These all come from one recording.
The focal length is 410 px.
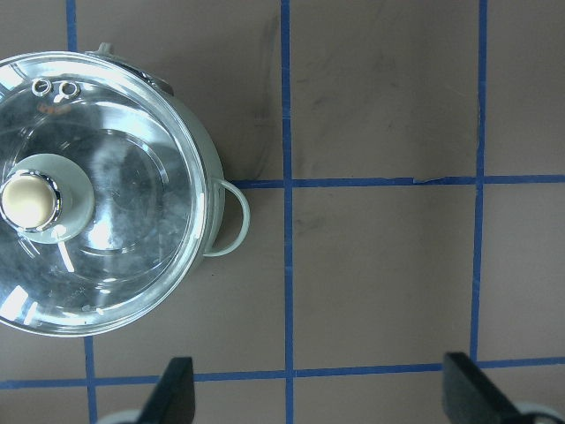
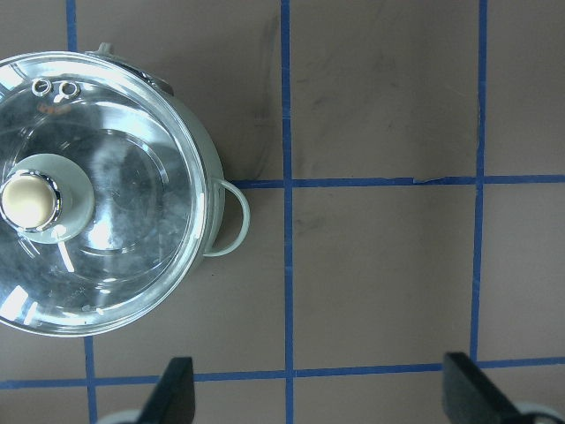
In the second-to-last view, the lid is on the left.
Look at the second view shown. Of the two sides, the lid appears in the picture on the left.
